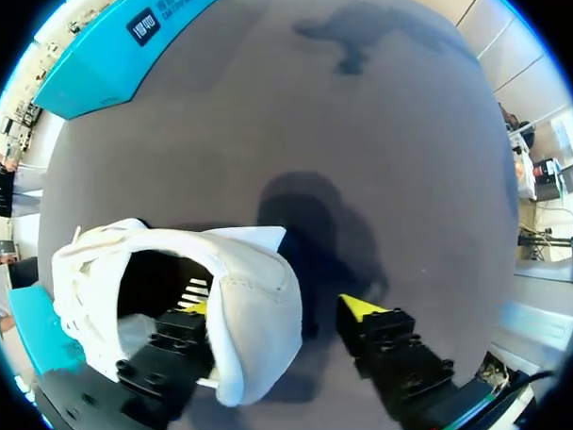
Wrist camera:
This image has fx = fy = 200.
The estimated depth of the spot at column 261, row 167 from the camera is 17 cm.
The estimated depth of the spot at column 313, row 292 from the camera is 16 cm.
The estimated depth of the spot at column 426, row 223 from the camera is 16 cm.
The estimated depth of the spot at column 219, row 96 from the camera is 18 cm.
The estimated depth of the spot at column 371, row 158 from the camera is 17 cm.
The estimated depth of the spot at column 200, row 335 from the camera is 7 cm.
